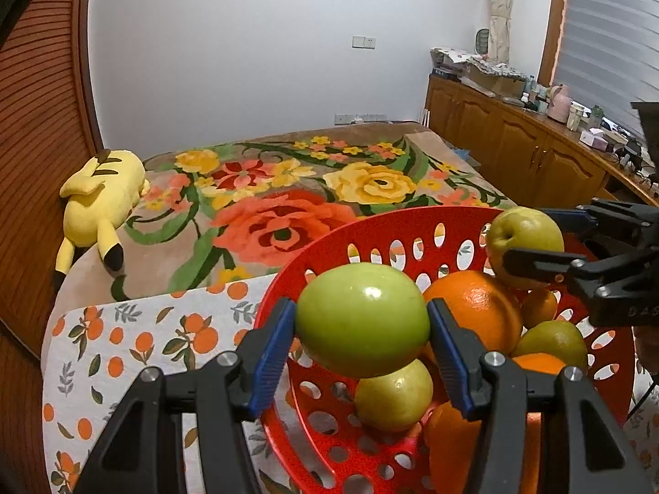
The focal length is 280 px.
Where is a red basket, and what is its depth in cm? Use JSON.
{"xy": [326, 254], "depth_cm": 17.9}
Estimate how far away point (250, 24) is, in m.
1.31
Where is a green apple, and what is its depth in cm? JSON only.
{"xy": [361, 320], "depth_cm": 9.4}
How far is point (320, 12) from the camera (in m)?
1.41
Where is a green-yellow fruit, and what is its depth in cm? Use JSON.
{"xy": [392, 402], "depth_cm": 14.2}
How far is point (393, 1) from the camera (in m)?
1.49
